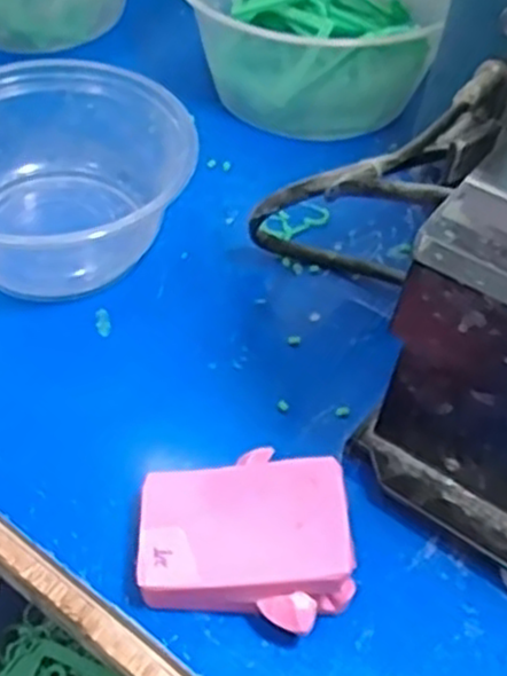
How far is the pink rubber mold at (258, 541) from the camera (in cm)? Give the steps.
Edge pixels: (137, 541), (352, 541)
Actual span ≈ 7.6 cm
Span in pixels = 352 - 137 = 215 px
Focal length ≈ 820 px
Depth = focal length × actual span / span in pixels = 820 × 7.6 / 215 = 29.0 cm
